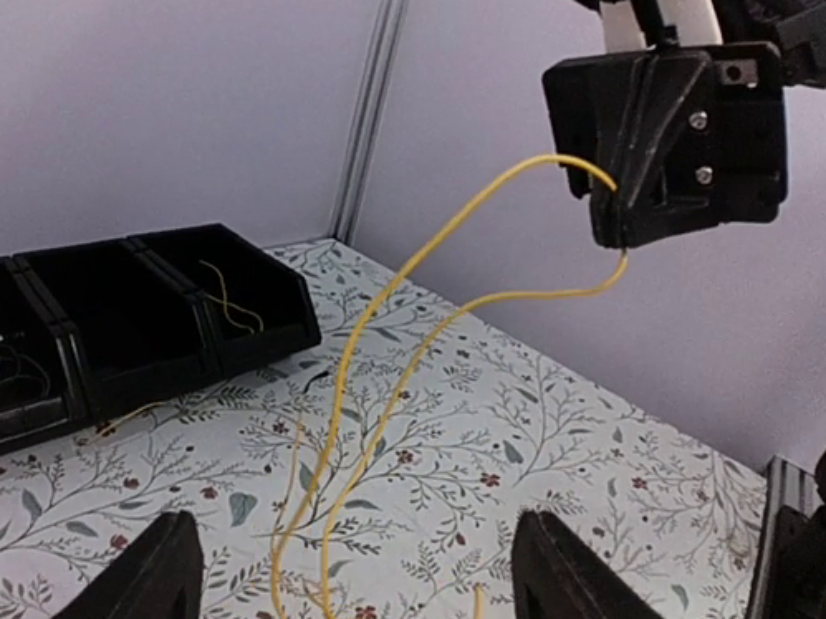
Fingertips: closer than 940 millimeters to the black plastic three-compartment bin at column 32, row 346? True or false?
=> True
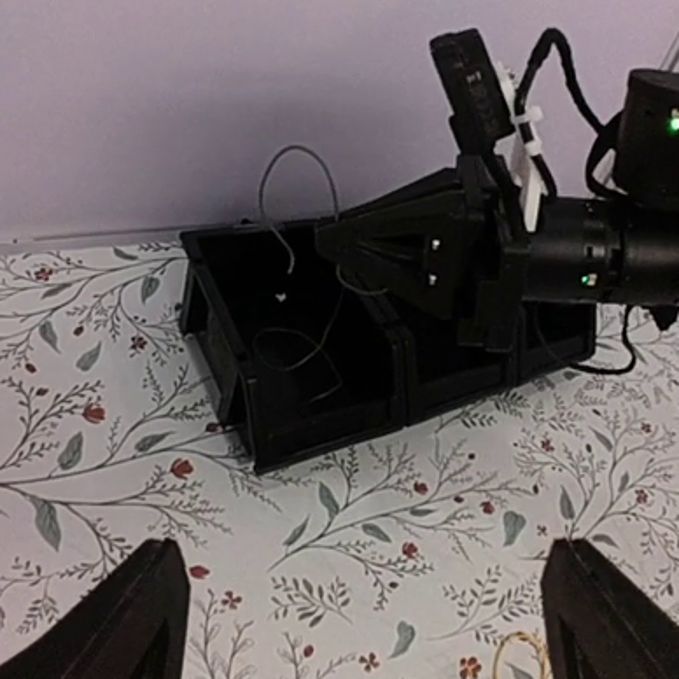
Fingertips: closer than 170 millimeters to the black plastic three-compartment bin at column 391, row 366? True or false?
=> False
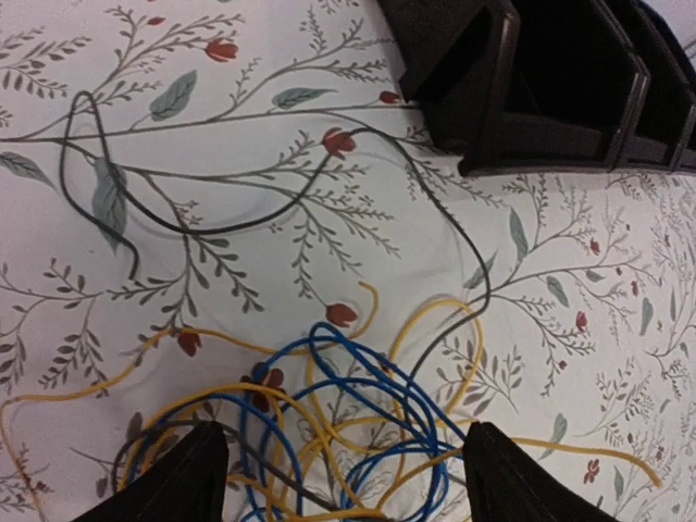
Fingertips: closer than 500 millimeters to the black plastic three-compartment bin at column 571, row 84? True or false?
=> True
